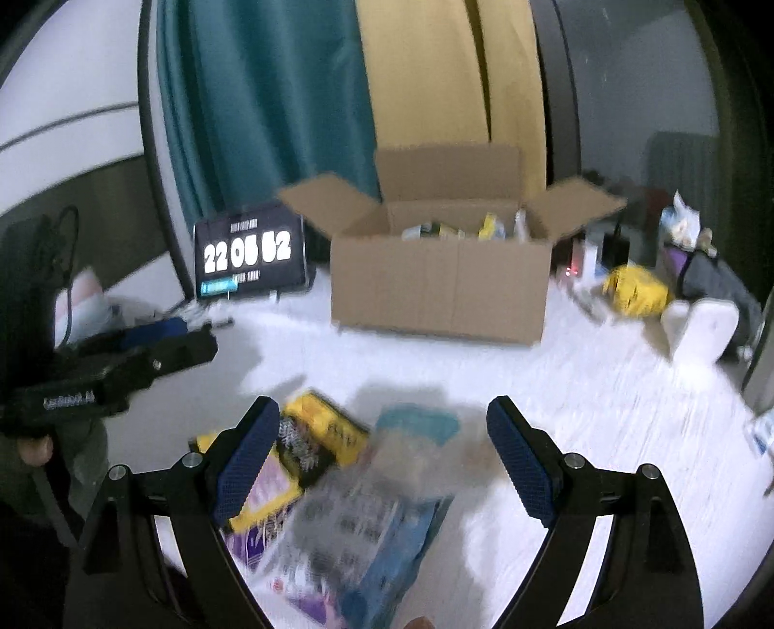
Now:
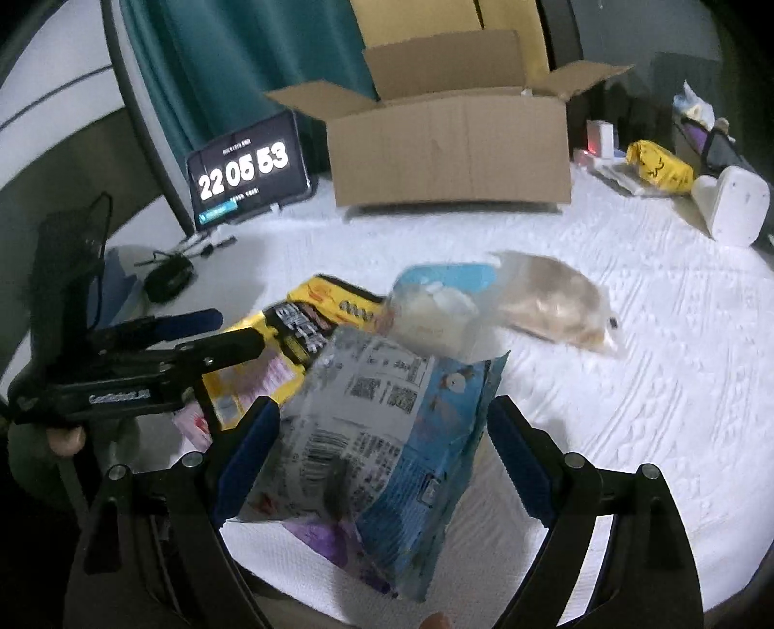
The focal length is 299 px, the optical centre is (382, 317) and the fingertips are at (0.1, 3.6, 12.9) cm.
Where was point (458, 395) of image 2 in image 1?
[412, 528]
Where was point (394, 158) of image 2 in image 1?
[388, 288]
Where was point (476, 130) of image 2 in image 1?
[465, 274]
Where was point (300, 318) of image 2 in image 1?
[295, 436]
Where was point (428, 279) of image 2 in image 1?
[404, 423]
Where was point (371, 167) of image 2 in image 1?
[366, 292]
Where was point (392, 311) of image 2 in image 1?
[372, 450]
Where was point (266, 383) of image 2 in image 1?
[267, 486]
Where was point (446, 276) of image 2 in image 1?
[419, 423]
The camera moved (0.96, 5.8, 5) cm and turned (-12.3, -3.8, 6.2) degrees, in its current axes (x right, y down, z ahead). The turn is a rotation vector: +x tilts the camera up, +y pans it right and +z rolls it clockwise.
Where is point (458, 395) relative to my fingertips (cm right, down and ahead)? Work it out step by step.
In image 1: (412, 528)
Lens distortion: too large to triangulate
Depth ≈ 11.4 cm
Right of the camera ≈ 3.0 cm
Down from the camera ≈ 3.1 cm
Offset = (right, down, depth) - fingertips = (3.0, 3.1, 11.4) - (0.1, 3.6, 12.9) = (2.9, -0.5, -1.5) cm
Would the fingertips close on that exact spot? maybe
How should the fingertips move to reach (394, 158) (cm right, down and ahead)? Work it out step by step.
In image 1: (388, 288)
Lens distortion: too large to triangulate
Depth ≈ 28.2 cm
Right of the camera ≈ 1.3 cm
Down from the camera ≈ -16.6 cm
Offset = (right, down, depth) - fingertips = (1.3, -16.6, 28.2) - (0.1, 3.6, 12.9) = (1.2, -20.2, 15.3) cm
Would the fingertips close on that exact spot? no
